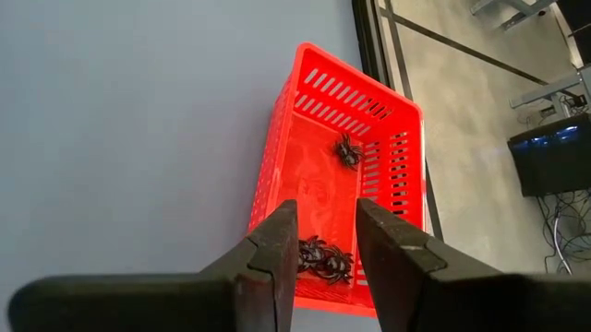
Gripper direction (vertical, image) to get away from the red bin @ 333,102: down.
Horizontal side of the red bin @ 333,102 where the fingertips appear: left
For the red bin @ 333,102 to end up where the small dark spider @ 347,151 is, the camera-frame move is 0.01m to the right, 0.04m down and 0.02m forward.
